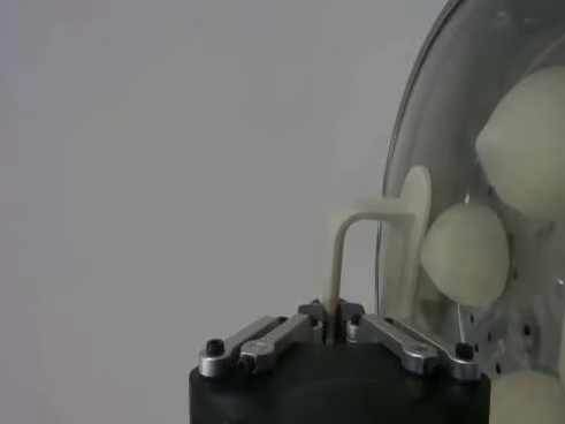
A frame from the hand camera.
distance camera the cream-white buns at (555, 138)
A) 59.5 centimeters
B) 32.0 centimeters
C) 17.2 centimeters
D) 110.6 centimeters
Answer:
C) 17.2 centimeters
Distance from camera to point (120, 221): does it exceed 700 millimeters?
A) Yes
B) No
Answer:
B) No
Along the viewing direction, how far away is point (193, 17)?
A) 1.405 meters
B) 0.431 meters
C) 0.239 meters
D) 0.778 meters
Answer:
B) 0.431 meters
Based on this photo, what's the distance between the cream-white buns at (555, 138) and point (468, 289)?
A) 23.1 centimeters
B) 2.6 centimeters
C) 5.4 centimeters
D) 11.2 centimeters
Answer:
D) 11.2 centimeters
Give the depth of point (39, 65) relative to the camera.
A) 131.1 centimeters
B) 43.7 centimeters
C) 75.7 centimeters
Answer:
B) 43.7 centimeters
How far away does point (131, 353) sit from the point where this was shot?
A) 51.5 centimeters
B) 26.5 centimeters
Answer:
A) 51.5 centimeters
